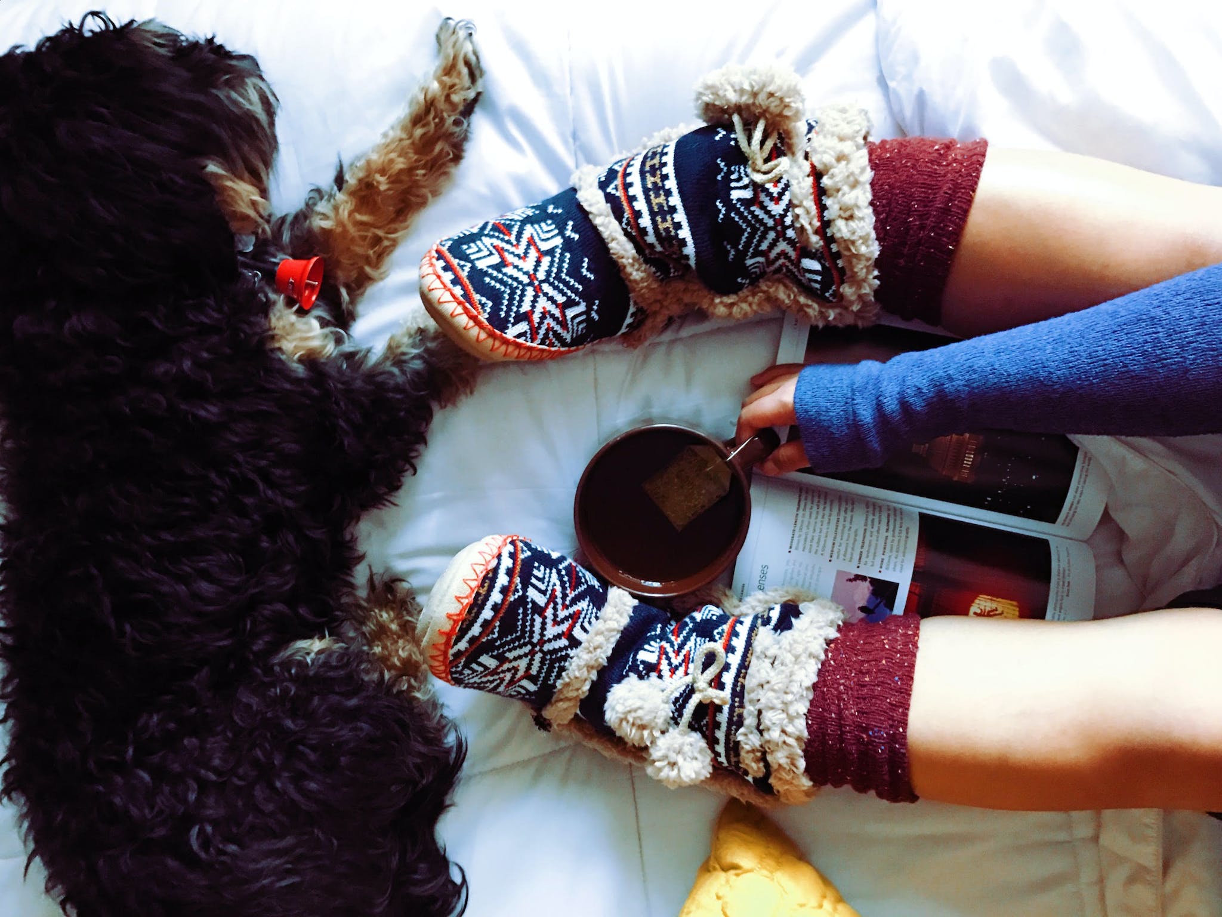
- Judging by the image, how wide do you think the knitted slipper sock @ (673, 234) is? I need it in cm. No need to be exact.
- 10 cm
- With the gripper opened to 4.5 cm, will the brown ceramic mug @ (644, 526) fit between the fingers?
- no
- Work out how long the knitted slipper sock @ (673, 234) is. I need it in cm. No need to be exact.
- 27 cm
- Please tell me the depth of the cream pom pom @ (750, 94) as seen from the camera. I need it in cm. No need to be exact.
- 68 cm
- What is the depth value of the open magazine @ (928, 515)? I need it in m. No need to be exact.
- 0.75 m
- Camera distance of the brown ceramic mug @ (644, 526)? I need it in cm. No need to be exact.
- 76 cm
